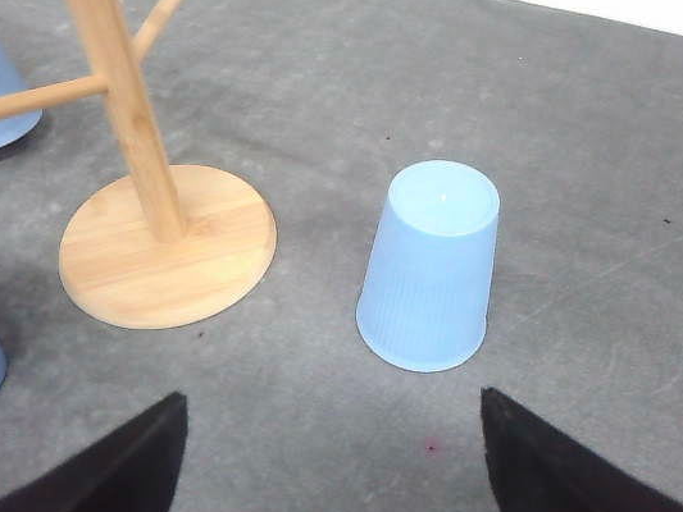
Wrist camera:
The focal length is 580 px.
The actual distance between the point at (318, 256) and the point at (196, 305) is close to 9 centimetres.
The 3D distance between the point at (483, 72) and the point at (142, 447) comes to 54 centimetres.
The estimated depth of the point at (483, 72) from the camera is 56 centimetres.
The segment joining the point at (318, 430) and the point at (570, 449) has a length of 24 centimetres.
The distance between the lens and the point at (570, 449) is 10 centimetres.
